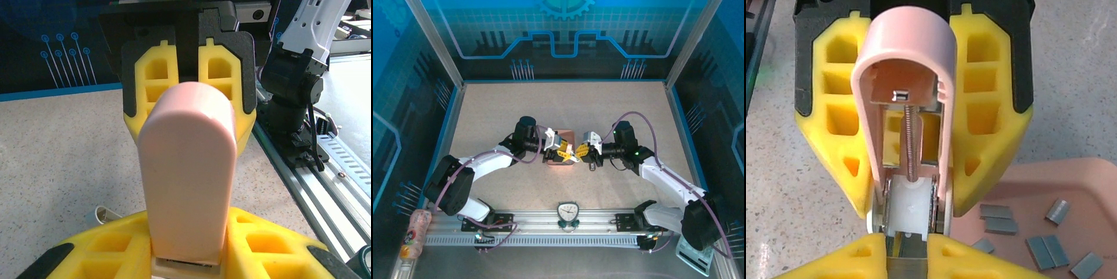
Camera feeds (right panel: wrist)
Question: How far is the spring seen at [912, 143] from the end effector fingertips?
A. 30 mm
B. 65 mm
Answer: A.

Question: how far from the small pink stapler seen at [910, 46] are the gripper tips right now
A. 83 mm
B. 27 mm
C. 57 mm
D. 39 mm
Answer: C.

